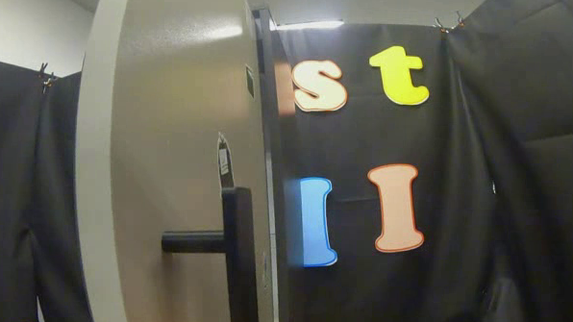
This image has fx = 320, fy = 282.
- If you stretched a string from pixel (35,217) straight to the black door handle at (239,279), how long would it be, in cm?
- 127.8 centimetres
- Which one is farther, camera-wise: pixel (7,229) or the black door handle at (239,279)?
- Pixel (7,229)
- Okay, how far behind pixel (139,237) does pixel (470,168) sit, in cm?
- 77.6 centimetres
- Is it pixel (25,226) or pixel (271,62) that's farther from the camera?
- Pixel (25,226)
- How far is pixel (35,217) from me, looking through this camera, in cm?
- 90.9 centimetres
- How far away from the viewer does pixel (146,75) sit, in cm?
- 12.0 centimetres
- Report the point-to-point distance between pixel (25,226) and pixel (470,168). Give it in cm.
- 166.1 centimetres
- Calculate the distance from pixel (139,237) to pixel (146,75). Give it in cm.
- 7.8 centimetres
